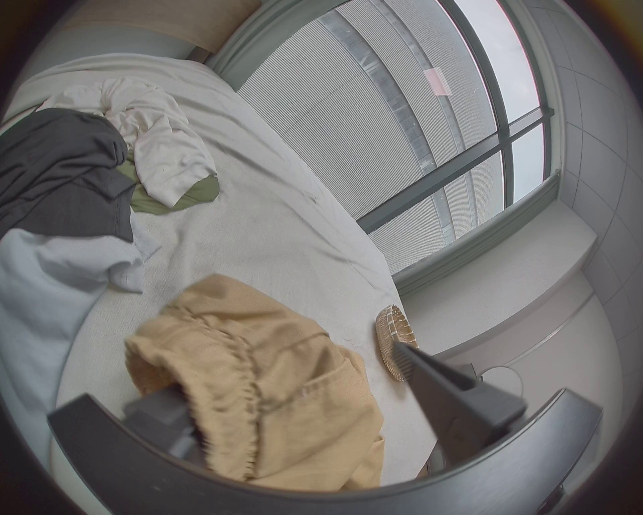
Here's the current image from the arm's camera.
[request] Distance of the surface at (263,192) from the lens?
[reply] 39.6 centimeters
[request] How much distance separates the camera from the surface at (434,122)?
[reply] 90.9 centimeters
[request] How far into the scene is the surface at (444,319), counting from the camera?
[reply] 150.4 centimeters
